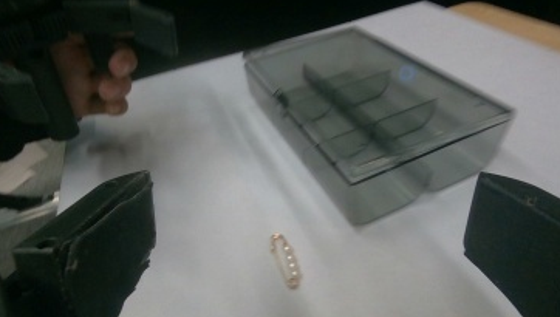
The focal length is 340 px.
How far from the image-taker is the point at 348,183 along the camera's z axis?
0.189 metres

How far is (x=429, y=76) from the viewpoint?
26.5 cm

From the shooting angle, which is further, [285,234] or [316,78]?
[316,78]

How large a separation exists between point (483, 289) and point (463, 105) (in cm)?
12.7

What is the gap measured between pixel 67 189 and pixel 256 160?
16.3 cm

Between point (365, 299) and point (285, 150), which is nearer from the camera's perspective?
point (365, 299)

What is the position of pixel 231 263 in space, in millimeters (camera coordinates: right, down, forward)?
(-31, 66, 209)

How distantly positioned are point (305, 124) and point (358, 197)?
0.206ft

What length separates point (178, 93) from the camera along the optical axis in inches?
15.10

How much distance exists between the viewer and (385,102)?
12.61 inches

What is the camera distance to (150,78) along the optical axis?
0.422 metres

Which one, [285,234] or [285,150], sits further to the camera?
[285,150]

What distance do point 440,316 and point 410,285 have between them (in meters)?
0.020

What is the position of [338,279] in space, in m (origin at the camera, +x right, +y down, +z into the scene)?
(0.034, 0.070, 0.194)

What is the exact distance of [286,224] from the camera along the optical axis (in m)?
0.227

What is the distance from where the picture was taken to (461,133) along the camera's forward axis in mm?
204

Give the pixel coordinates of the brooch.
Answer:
[285,260]

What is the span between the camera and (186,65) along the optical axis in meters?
0.458
